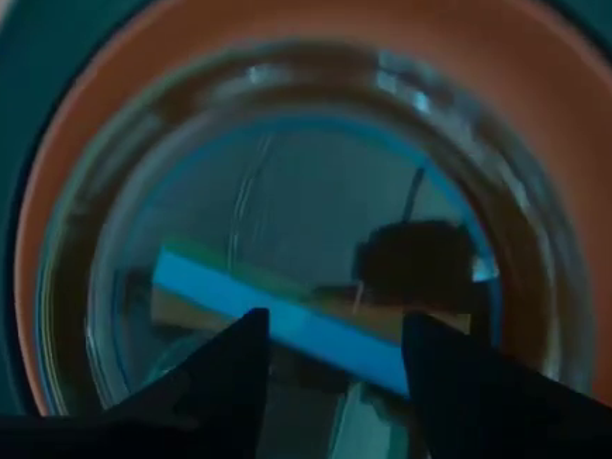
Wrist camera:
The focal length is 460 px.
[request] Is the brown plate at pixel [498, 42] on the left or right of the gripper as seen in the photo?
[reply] For alignment with the brown plate, the direction of travel is right.
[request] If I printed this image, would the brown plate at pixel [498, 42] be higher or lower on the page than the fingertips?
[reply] In the image, the brown plate at pixel [498, 42] appears higher than the fingertips.
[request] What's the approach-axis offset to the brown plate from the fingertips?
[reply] The brown plate lies ahead of the gripper tips, along the gripper axis, by 1.7 inches.
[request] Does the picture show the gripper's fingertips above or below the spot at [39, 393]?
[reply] The gripper's fingertips appear above the spot at [39, 393] in the picture.
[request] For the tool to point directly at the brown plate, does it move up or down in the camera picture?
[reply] For the jaws to point directly at the brown plate, the camera frame direction is up.
